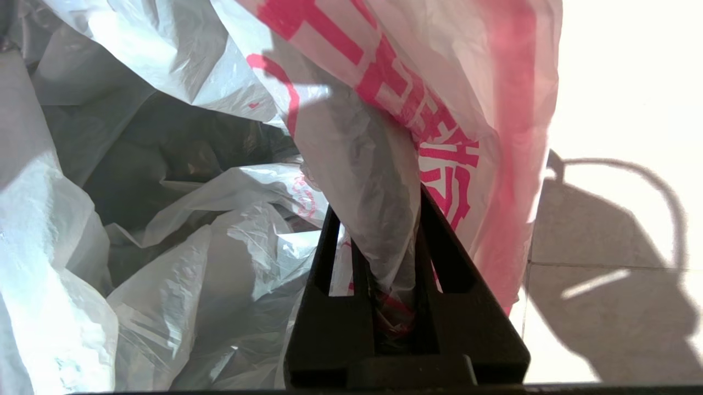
What's the camera depth reading for the spot at (x=540, y=329)?
32.7 centimetres

Length of the straight line joining the spot at (x=685, y=141) and the spot at (x=651, y=347)?
17.7 centimetres

I'm checking: the spot at (x=651, y=347) further than 20 centimetres from the camera?
yes

What is the depth value of the spot at (x=685, y=141)?
25.5 centimetres

Estimate how far from the lens the spot at (x=574, y=145) is.
27.6 centimetres

What distance is the spot at (x=683, y=39) from the camera at?
23.6 centimetres

